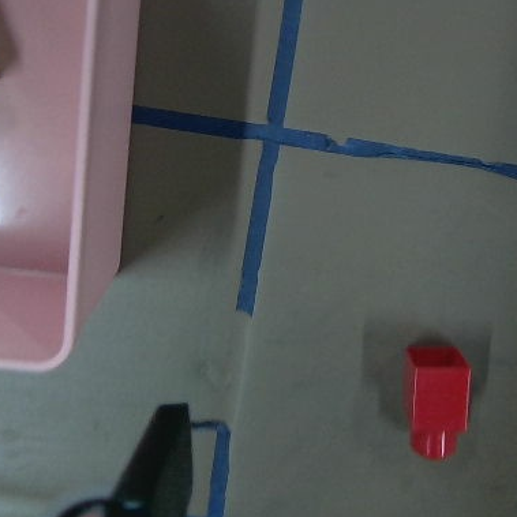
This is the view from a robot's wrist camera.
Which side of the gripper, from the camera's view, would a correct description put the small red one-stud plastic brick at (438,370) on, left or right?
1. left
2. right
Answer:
2
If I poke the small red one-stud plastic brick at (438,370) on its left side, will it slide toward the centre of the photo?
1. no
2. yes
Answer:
1
